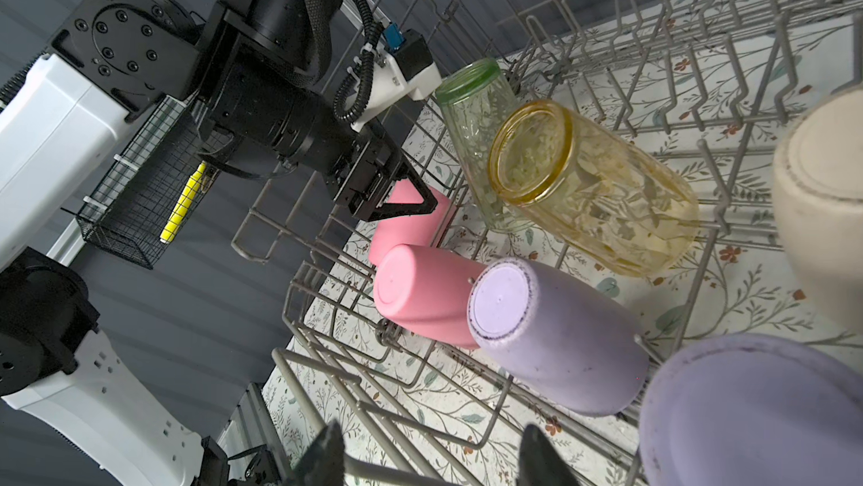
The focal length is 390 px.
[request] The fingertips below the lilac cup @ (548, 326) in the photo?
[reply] Yes.
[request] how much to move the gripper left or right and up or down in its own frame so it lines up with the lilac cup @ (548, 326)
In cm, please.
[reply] Aligning the claw with the lilac cup @ (548, 326) in the end effector's frame takes 6.3 cm to the right and 4.8 cm down.
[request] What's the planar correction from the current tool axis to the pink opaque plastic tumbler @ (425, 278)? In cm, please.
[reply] You'd move 0.1 cm to the left and 9.0 cm down.
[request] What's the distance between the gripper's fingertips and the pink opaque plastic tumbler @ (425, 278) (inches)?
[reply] About 8.5 in.
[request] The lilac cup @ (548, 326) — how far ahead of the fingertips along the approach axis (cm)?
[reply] Something like 9.5 cm.
